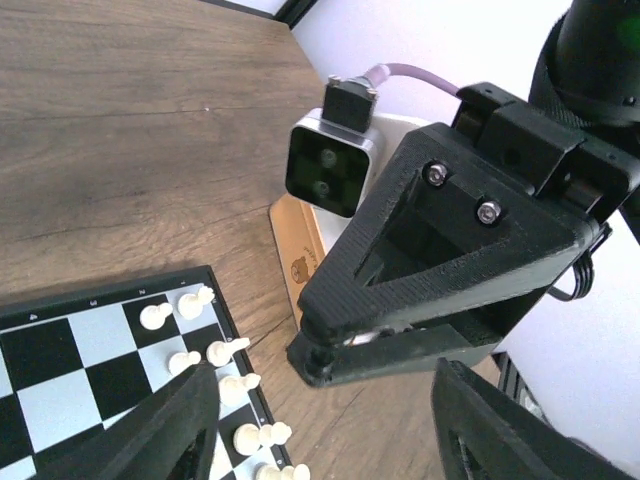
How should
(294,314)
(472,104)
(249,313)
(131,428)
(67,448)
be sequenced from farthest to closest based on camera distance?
(294,314), (249,313), (67,448), (472,104), (131,428)

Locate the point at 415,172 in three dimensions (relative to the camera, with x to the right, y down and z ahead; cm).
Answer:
(3.0, -2.3, 13.0)

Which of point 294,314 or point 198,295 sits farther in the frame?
point 294,314

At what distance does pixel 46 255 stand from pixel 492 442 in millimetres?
279

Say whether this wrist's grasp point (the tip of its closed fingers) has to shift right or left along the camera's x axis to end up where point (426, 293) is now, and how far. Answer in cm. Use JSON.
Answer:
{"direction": "right", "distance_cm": 2.6}

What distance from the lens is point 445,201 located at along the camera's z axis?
0.130m

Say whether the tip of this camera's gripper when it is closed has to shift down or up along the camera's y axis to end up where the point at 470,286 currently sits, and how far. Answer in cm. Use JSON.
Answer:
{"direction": "up", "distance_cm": 2.3}

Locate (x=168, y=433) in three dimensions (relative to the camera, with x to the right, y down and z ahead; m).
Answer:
(-0.026, 0.032, 0.065)

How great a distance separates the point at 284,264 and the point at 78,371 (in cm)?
20.8

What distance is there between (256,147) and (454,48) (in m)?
0.376

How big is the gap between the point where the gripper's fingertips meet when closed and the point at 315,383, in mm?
22

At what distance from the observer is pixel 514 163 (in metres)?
0.129

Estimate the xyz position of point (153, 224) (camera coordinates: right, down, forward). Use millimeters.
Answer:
(-137, -15, 314)

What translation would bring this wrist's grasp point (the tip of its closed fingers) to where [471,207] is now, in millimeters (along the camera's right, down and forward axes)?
(46, -46, 28)

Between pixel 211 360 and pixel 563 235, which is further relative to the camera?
pixel 211 360

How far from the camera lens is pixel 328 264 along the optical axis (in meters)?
0.110

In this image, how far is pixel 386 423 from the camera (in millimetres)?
405

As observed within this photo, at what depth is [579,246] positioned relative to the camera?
11.0 centimetres

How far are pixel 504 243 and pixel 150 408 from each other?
96 mm

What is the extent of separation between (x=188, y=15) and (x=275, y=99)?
0.469ft

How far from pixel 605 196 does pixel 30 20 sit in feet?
1.369

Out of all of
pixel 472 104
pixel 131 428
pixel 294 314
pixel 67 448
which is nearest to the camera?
pixel 131 428

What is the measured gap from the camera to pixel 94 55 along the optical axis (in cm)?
34.8

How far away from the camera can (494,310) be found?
146 millimetres

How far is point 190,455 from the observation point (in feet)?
0.259

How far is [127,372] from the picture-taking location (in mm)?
236

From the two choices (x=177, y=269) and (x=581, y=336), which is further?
(x=581, y=336)
